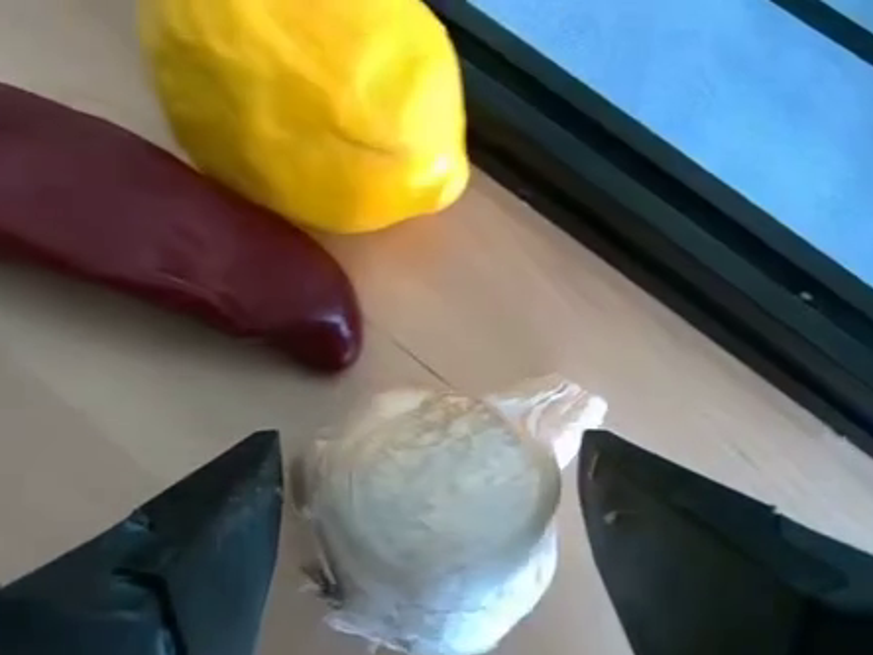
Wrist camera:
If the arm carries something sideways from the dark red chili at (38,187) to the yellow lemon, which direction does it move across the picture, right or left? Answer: right
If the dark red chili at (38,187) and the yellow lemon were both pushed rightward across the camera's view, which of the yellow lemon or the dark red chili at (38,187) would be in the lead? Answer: the yellow lemon
